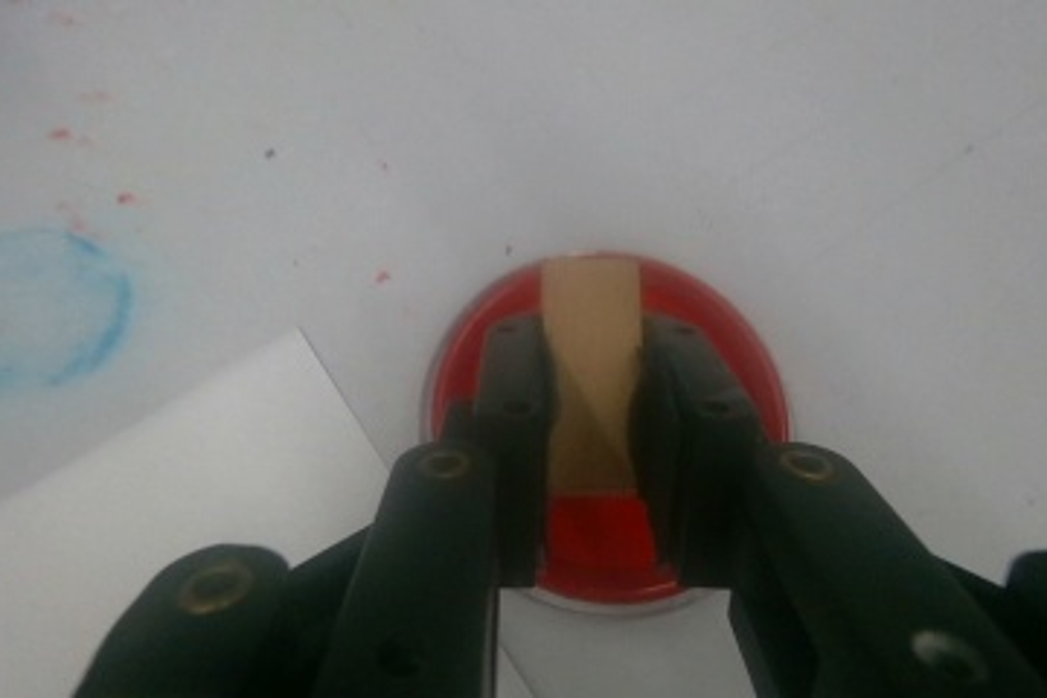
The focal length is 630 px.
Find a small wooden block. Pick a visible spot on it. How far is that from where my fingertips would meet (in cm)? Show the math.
Where the fingertips would meet: at (587, 385), depth ≈ 11.2 cm
Small wooden block: at (591, 286), depth ≈ 9.7 cm
Ahead = object depth − fingertip depth = 9.7 − 11.2 = -1.5 cm
Right of the fingertips ≈ 0.0 cm
Down from the fingertips ≈ -1.6 cm
Straight-line distance = √(ahead² + right² + down²) = √((-1.5)² + 0.0² + (-1.6)²) = 2.2 cm
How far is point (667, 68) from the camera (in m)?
0.189
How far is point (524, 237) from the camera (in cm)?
16.5
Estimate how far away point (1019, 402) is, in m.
0.155
